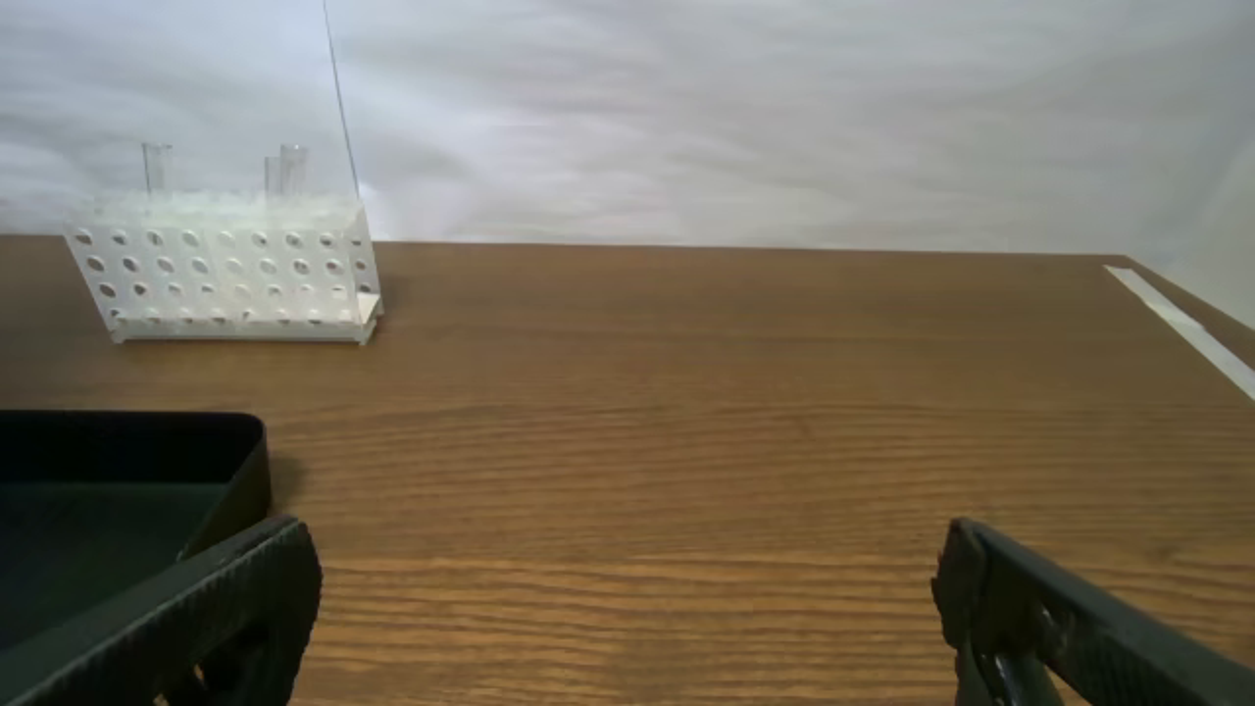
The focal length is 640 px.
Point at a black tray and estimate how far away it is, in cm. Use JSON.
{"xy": [132, 487], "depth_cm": 33.3}
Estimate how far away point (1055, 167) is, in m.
0.61
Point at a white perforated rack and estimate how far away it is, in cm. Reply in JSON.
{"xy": [210, 265], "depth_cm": 42.9}
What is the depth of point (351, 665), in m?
0.26
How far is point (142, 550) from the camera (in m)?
0.30
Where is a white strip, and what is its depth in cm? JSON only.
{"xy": [1208, 346], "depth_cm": 50.9}
